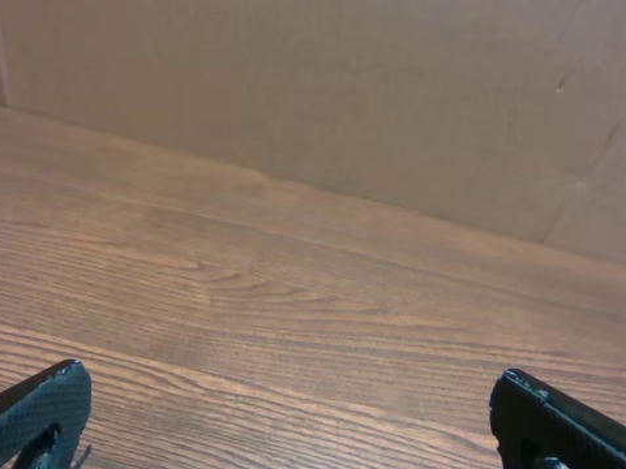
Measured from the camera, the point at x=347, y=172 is 609 millimeters away.
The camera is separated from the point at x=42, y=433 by 76 millimeters.
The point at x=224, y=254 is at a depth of 418 millimeters.
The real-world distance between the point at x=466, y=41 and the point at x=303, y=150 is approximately 242 millimeters.
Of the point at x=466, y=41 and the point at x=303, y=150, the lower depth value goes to the point at x=466, y=41.
